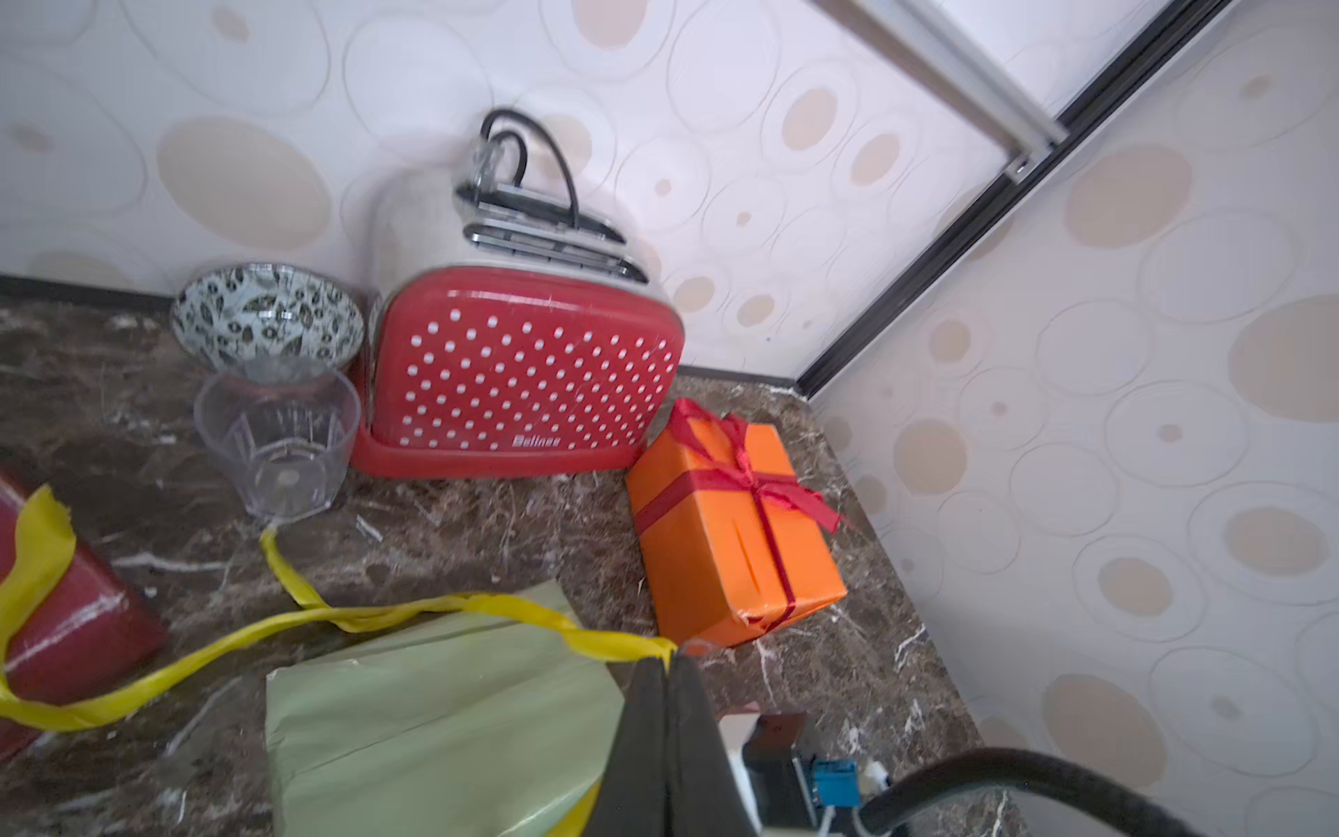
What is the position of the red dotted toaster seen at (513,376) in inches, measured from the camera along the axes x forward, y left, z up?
(14.2, 4.5, 1.2)

